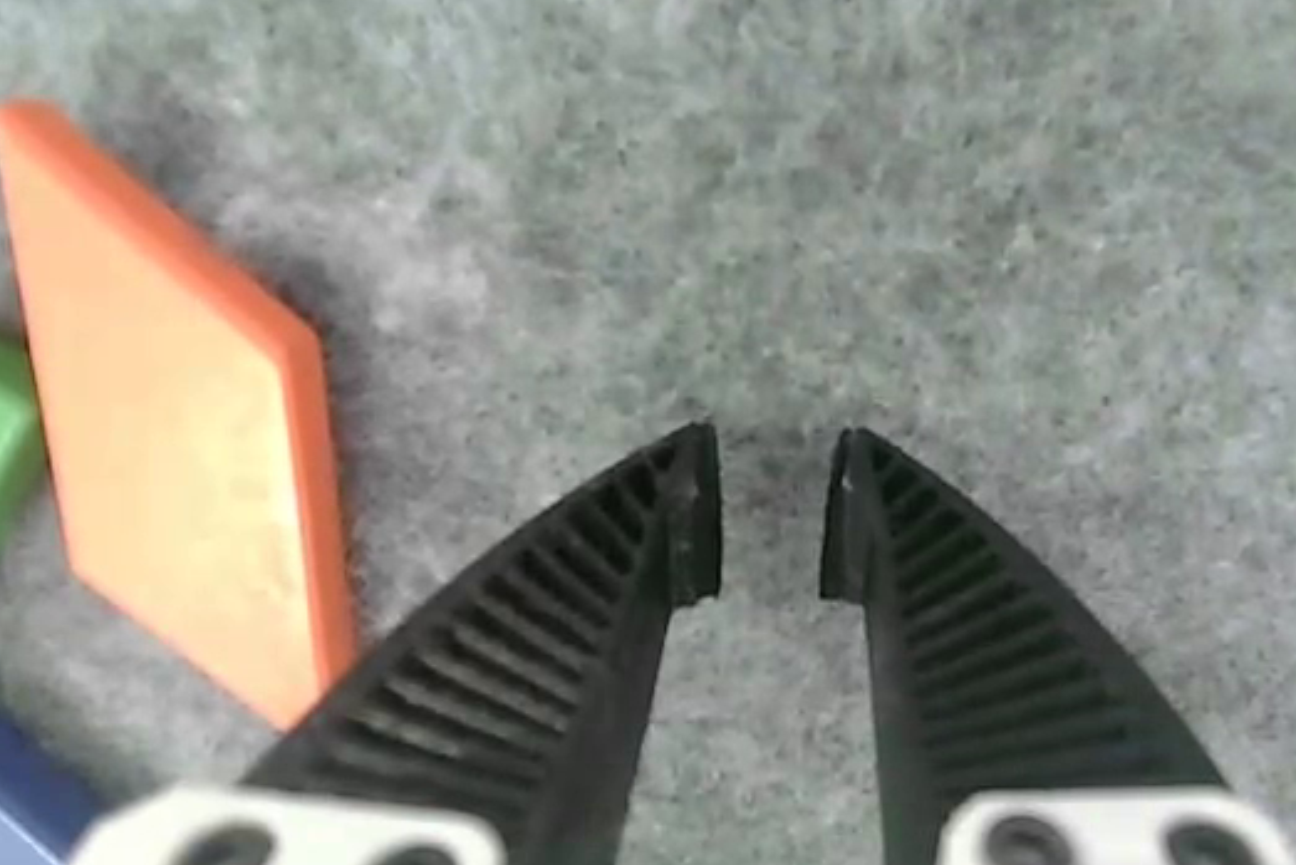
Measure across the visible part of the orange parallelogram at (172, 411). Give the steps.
Real size ≈ 2.7 cm
Edge pixels: (44, 433), (325, 385)
Apparent size = √((325 − 44)² + (433 − 385)²) = 285 px
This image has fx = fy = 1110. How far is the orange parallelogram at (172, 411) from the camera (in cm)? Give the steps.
Distance from the camera = focal length × real size ÷ apparent size = 1110 × 2.7 ÷ 285 = 10.5 cm
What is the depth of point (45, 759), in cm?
12.7
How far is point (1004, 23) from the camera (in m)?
0.115
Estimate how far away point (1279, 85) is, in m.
0.117
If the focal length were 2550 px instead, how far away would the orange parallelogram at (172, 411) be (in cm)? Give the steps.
Distance from the camera = focal length × real size ÷ apparent size = 2550 × 2.7 ÷ 285 = 24.2 cm
